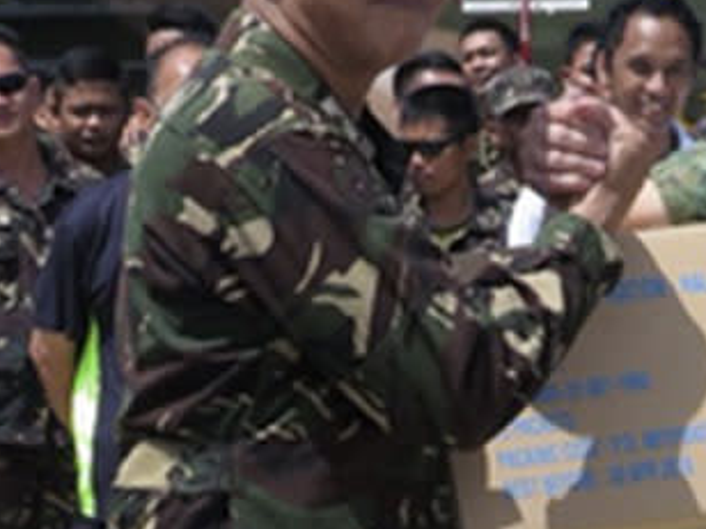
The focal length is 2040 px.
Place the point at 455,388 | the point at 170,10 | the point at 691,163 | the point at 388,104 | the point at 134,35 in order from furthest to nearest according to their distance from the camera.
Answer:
1. the point at 134,35
2. the point at 170,10
3. the point at 388,104
4. the point at 691,163
5. the point at 455,388

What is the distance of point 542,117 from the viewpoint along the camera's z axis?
8.04 feet

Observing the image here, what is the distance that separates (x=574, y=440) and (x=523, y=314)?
226 millimetres

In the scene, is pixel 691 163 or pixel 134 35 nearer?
pixel 691 163

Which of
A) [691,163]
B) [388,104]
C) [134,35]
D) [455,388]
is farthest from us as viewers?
[134,35]

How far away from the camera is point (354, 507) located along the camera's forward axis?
225 cm

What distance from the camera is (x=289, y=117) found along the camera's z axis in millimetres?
2254

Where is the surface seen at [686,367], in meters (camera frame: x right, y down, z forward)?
(0.40, 0.12, 2.43)

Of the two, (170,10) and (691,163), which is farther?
(170,10)

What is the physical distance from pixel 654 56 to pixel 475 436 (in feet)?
11.1

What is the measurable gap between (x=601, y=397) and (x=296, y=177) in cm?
47

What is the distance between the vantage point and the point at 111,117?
6444mm

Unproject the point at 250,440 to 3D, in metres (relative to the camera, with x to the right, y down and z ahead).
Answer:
(-0.11, 0.19, 2.24)

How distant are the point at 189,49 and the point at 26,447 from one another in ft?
4.19

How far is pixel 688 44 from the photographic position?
5506 mm

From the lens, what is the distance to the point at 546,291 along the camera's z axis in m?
2.25

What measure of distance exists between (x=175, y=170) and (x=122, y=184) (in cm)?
291

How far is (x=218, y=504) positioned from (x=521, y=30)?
13.2 meters

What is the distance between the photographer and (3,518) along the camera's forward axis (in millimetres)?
6113

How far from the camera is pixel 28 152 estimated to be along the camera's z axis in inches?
249

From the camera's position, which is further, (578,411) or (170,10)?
(170,10)

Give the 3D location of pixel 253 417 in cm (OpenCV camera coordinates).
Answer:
(-11, 17, 224)

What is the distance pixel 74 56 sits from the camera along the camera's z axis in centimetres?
632
